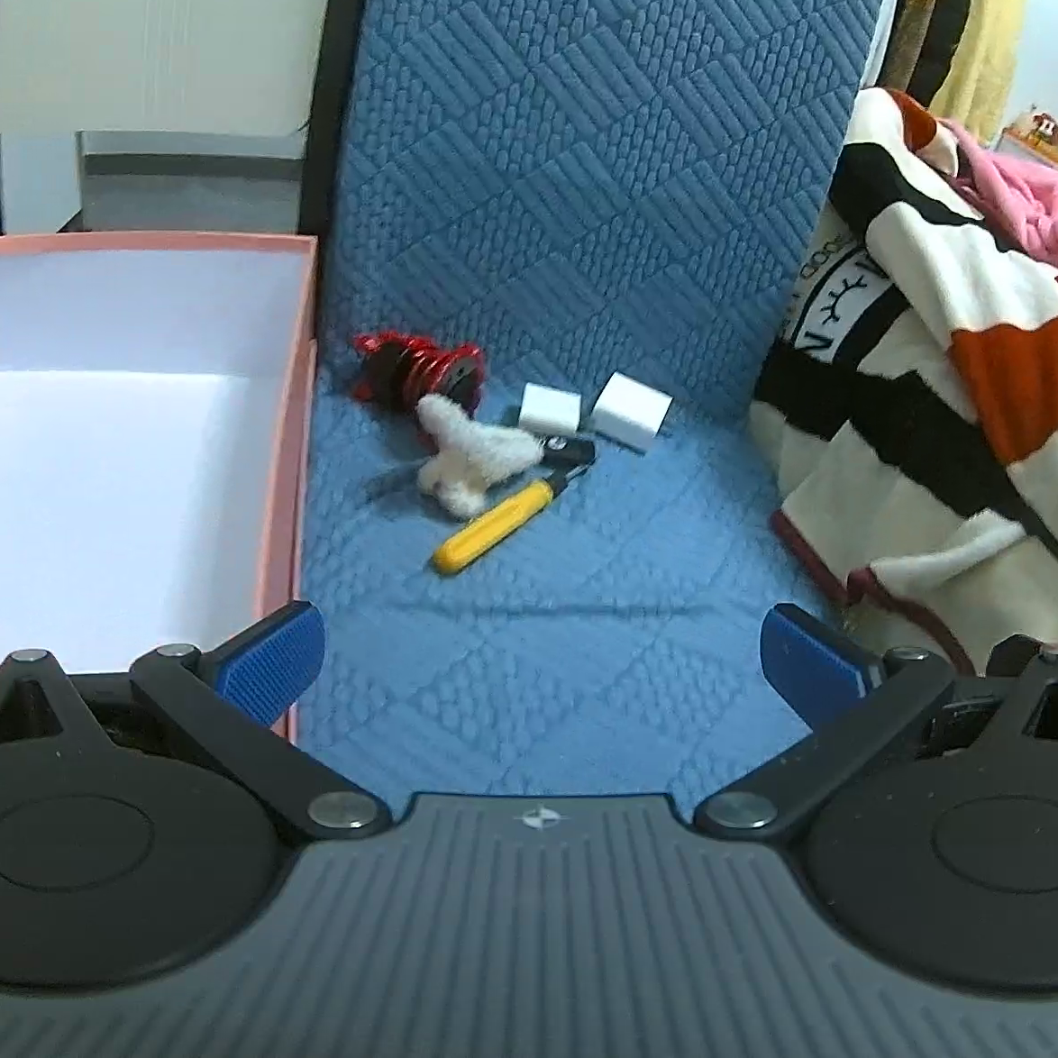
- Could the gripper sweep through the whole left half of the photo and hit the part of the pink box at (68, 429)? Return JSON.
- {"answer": "yes"}
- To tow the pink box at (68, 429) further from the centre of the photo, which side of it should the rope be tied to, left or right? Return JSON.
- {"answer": "left"}
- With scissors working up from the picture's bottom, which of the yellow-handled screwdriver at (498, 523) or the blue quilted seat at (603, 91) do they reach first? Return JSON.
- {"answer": "the yellow-handled screwdriver"}
